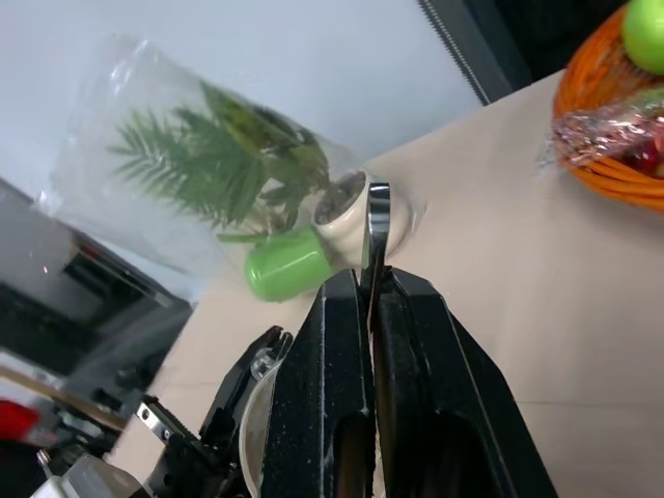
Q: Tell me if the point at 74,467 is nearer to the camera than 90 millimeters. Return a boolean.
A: False
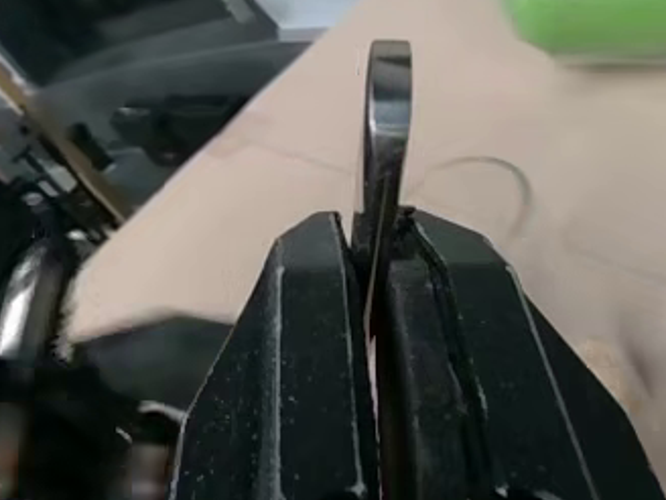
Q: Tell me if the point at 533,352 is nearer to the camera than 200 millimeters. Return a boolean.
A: True
